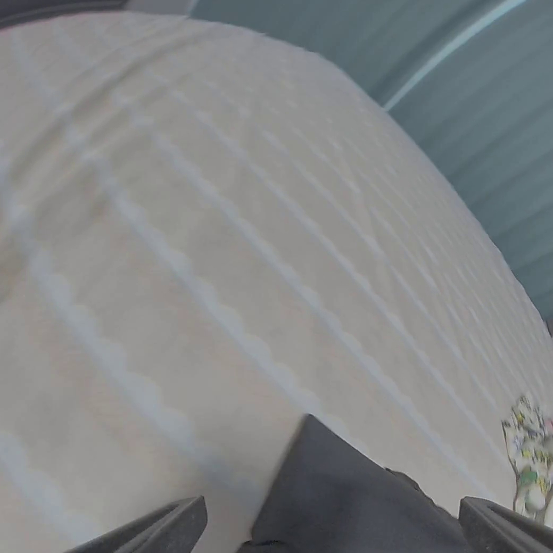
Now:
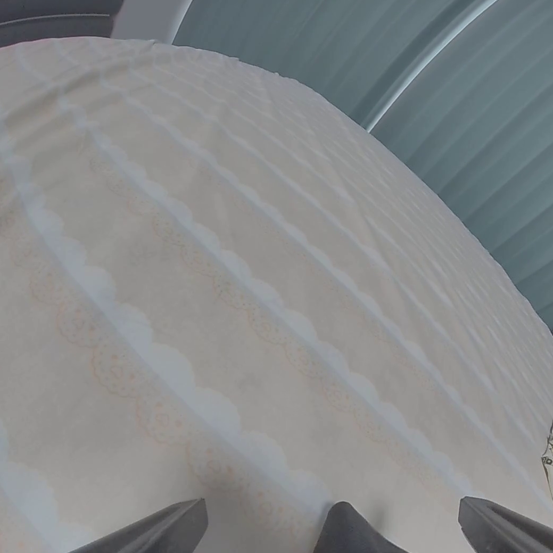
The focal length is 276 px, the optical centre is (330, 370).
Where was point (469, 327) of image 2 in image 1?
[449, 306]
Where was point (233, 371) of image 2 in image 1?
[268, 324]
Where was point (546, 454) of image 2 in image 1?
[507, 419]
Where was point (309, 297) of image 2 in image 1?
[318, 277]
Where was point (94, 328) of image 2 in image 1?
[182, 292]
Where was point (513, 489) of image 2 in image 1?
[467, 438]
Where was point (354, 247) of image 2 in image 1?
[356, 236]
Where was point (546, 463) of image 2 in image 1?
[505, 426]
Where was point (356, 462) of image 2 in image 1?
[342, 390]
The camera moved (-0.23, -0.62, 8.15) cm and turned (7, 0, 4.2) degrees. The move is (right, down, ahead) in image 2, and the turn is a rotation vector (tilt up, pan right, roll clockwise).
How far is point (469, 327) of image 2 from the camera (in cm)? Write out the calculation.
Same point in image 1: (449, 306)
Lens distortion: too large to triangulate
Depth ≈ 35.2 cm
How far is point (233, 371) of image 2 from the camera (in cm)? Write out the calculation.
Same point in image 1: (268, 324)
Lens distortion: small
Corrected for the turn = (268, 324) rotated by (-7, 0, -4.2) degrees = (267, 363)
Shift in x = 267 - 233 = 34 px
Pixels from centre = 267 - 330 = -63 px
Depth = (focal length × move right - pixels from centre × move ahead) / shift = (276 × (-0.23) - (-63) × 8.15) / 34 = (-63.48 - (-513.45)) / 34 = 449.97 / 34 = 13.2 cm
